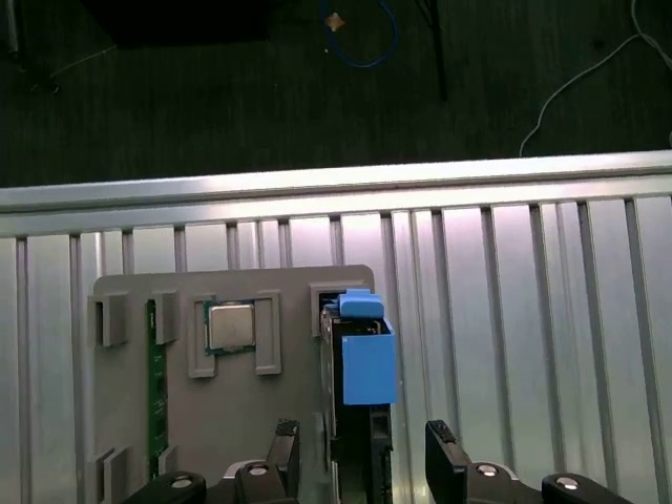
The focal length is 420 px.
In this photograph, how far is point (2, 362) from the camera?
300 millimetres

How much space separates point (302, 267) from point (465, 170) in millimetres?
147

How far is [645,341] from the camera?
1.056ft

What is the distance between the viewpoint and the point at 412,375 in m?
0.312

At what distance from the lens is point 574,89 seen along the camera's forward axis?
3.938 feet

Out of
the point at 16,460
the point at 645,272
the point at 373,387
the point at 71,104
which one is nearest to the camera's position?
the point at 373,387

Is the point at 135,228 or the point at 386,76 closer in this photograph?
the point at 135,228

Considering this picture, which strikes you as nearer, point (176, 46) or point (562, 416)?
point (562, 416)

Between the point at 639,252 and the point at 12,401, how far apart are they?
0.489 m

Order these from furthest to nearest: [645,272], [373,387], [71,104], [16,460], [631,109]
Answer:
[631,109] > [71,104] > [645,272] > [16,460] > [373,387]

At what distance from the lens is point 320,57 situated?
116.7 cm

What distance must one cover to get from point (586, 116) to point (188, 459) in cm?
134.8

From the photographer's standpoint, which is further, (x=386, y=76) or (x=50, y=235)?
(x=386, y=76)

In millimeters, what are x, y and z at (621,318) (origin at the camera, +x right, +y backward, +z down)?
(223, -321, 48)

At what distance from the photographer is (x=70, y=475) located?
296mm

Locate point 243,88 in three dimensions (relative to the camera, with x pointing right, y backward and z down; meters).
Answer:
(-0.259, -1.151, -0.468)

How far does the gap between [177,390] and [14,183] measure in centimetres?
115.4

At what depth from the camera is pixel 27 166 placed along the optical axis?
3.663ft

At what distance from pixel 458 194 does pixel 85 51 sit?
1.254 meters

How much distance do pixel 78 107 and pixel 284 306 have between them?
3.800 ft

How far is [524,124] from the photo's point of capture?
46.58 inches

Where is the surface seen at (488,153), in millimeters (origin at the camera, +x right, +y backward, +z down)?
(432, -1170, -292)

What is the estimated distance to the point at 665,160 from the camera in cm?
33.0
